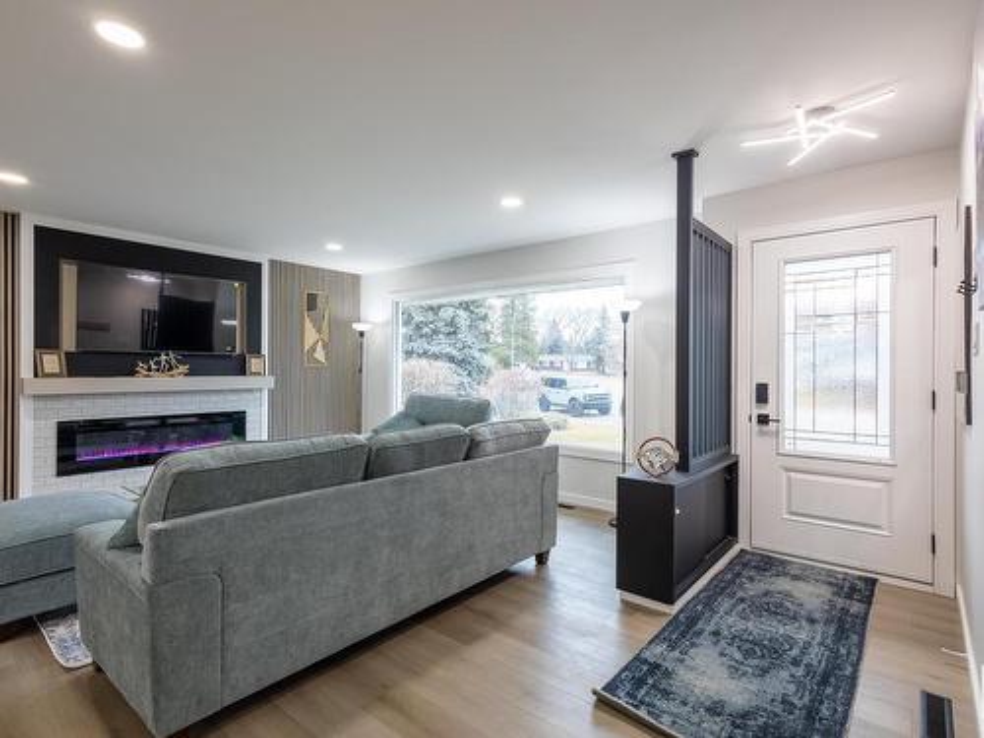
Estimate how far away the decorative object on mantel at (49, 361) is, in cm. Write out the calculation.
Edges: (35, 363), (64, 363)
Real span ≈ 25.5 cm
Apparent span = 64 - 35 = 29 px
Focal length ≈ 510 px
Distance from the camera = focal length · real span / apparent span = 510 · 25.5 / 29 = 448.4 cm
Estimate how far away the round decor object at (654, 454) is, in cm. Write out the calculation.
Edges: (635, 456), (678, 456)
Real span ≈ 24.5 cm
Apparent span = 678 - 635 = 43 px
Distance from the camera = focal length · real span / apparent span = 510 · 24.5 / 43 = 290.6 cm
